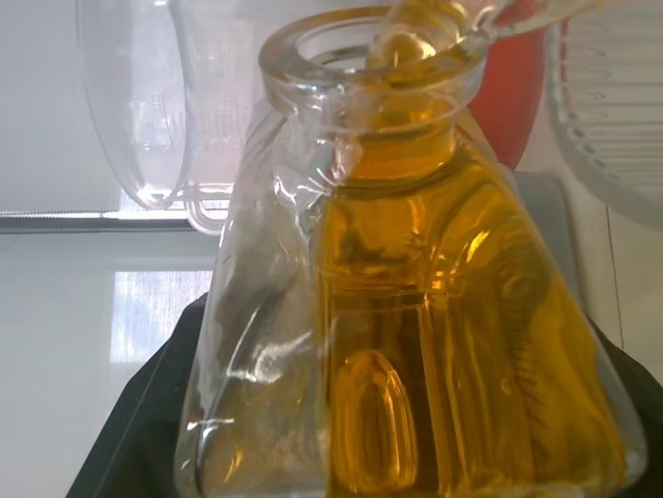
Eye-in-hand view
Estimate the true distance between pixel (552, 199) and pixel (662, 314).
73mm
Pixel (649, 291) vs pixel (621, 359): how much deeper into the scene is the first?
97mm
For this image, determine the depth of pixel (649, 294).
163mm
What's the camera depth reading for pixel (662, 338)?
157mm
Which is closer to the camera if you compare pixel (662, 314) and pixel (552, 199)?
Pixel (662, 314)
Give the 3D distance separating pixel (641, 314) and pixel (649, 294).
10mm
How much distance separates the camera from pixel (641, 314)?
167mm
